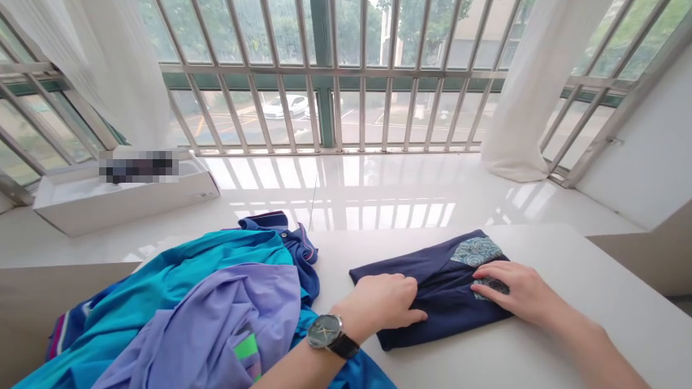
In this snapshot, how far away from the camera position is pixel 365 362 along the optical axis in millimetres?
321

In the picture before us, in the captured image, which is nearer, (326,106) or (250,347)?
(250,347)

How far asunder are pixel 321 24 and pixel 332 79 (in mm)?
207

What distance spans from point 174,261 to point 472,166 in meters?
1.189

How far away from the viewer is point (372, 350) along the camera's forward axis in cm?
34.2

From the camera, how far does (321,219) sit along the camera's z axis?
61.65 inches

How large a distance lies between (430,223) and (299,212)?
818mm

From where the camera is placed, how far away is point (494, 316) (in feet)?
1.171

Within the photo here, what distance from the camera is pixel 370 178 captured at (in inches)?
50.55

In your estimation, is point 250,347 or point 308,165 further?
point 308,165

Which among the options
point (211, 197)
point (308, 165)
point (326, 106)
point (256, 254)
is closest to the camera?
point (256, 254)

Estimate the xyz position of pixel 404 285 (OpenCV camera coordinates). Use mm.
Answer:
(81, 161, 337)

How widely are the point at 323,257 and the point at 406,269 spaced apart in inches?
65.18

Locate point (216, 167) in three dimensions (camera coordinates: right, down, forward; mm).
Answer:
(-592, -171, 1238)

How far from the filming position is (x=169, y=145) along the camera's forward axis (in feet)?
3.542

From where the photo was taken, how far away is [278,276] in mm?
395

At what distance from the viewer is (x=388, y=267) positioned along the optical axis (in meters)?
0.456

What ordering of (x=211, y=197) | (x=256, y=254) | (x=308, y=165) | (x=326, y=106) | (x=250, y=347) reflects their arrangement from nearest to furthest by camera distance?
(x=250, y=347) → (x=256, y=254) → (x=211, y=197) → (x=326, y=106) → (x=308, y=165)

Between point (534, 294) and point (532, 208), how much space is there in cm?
91.9

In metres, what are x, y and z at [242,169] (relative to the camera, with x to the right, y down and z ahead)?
(-0.486, -0.161, 1.255)

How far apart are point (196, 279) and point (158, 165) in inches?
27.00

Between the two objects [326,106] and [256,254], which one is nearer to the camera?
[256,254]

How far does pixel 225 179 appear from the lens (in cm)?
131.9
